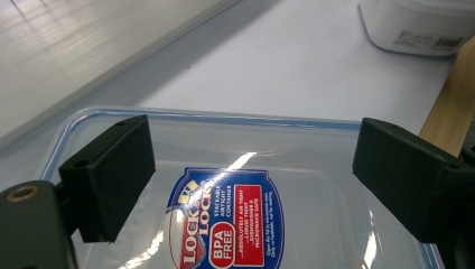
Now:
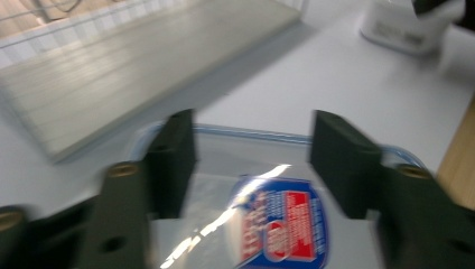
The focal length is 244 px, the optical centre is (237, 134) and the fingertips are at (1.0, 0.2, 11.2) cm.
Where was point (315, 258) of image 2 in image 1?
[266, 262]
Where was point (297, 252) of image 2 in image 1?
[246, 257]
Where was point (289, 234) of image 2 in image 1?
[238, 236]
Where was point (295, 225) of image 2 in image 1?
[245, 226]
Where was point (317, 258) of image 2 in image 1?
[269, 262]
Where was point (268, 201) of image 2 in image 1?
[215, 198]
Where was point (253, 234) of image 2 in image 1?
[197, 239]
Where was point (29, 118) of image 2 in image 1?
out of view
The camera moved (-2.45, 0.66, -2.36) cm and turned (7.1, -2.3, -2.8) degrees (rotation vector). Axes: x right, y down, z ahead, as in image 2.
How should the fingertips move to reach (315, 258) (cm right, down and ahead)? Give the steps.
Same point in image 1: (266, 262)
Lens distortion: small
Corrected for the turn = (266, 262) rotated by (-7.1, 2.3, 2.8) degrees = (271, 306)
Shift in y = 306 - 258 = 48 px
Pixels from centre = 306 - 134 = 172 px
Depth = (focal length * move down - pixels from centre * move ahead) / shift = (244 * 0.66 - 172 * (-2.36)) / 48 = (161.04 - (-405.92)) / 48 = 566.96 / 48 = 11.8 cm
Right of the camera = (x - centre x) * depth / focal length = (315 - 237) * 11.8 / 244 = 3.8 cm
Down from the camera = (y - centre y) * depth / focal length = (258 - 134) * 11.8 / 244 = 6.0 cm
From the fingertips = (right, down, depth) - fingertips = (3.8, 6.0, 11.8) - (1.0, 0.2, 11.2) = (2.8, 5.8, 0.6) cm
Would closing now pinch that exact spot? no
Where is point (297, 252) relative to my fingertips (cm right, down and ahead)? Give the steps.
Same point in image 1: (246, 257)
Lens distortion: small
Corrected for the turn = (246, 257) rotated by (-7.1, 2.3, 2.8) degrees = (250, 299)
Shift in x = 250 - 297 = -47 px
Pixels from centre = 250 - 237 = 13 px
Depth = (focal length * move right - pixels from centre * move ahead) / shift = (244 * (-2.45) - 13 * (-2.36)) / (-47) = (-597.8 - (-30.68)) / (-47) = -567.12 / (-47) = 12.1 cm
Right of the camera = (x - centre x) * depth / focal length = (297 - 237) * 12.1 / 244 = 3.0 cm
Down from the camera = (y - centre y) * depth / focal length = (252 - 134) * 12.1 / 244 = 5.9 cm
From the fingertips = (right, down, depth) - fingertips = (3.0, 5.9, 12.1) - (1.0, 0.2, 11.2) = (2.0, 5.7, 0.9) cm
Would closing now pinch that exact spot? no
